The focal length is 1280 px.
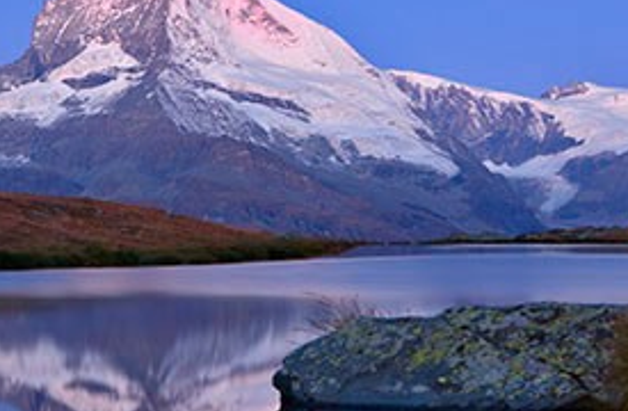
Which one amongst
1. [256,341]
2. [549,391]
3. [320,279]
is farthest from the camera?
[320,279]

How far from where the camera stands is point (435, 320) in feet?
76.3

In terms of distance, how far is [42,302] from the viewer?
165 feet

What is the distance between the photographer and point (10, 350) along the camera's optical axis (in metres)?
31.3

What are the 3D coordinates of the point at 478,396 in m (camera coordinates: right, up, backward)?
(2.64, -3.07, -20.65)

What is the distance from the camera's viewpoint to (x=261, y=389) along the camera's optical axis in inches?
958

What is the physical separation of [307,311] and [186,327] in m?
8.44

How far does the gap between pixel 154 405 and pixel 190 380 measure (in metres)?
3.83

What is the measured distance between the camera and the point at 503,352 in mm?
21606

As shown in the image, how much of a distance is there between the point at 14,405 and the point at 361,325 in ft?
21.1

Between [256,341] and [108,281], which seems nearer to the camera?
[256,341]

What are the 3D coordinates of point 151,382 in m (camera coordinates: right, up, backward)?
(-3.22, -3.51, -25.32)

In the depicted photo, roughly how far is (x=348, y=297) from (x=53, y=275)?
30.8 metres

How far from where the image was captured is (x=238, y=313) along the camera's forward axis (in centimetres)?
4489

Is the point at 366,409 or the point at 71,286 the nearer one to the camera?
the point at 366,409

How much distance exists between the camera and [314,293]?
59580mm

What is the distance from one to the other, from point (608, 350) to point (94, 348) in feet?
50.0

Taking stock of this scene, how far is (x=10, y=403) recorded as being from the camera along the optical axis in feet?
72.9

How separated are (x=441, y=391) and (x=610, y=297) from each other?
33143 millimetres

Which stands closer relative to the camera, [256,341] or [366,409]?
[366,409]

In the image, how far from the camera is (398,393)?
2128 cm

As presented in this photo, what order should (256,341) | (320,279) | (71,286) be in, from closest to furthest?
1. (256,341)
2. (71,286)
3. (320,279)

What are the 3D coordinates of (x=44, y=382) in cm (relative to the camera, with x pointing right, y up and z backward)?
(-531, -349, -2513)
